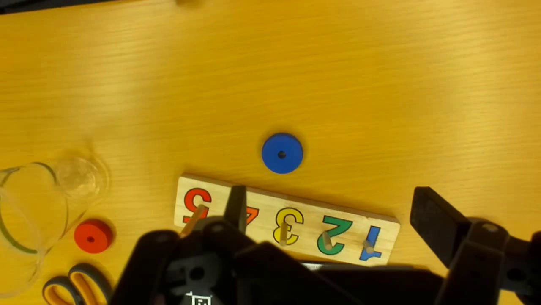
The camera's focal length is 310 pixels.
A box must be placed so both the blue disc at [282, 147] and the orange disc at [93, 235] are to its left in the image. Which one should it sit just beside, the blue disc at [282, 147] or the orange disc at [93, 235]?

the blue disc

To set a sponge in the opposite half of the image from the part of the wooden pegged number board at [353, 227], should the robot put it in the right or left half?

left

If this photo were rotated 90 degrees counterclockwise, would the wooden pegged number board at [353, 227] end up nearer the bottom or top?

top

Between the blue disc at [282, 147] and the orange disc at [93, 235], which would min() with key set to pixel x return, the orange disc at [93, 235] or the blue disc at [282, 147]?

the orange disc

